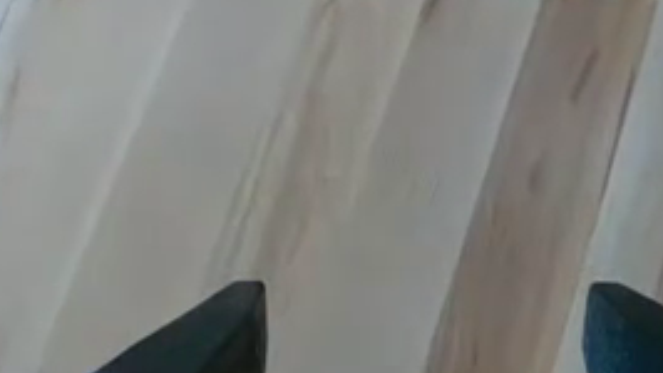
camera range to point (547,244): 295 mm.
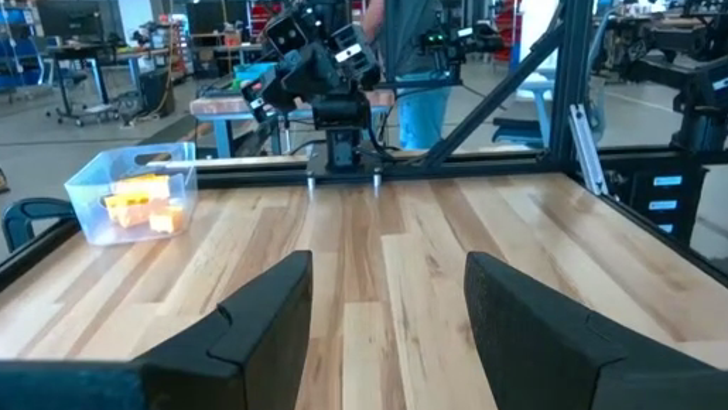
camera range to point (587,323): 72 mm.
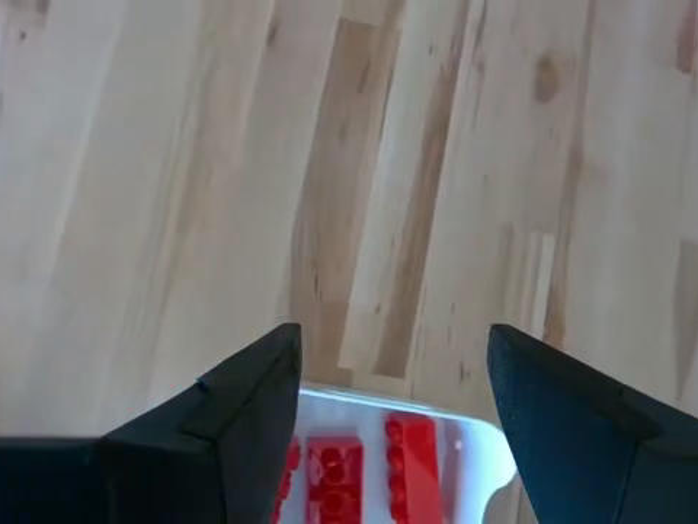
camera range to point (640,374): 319 mm.
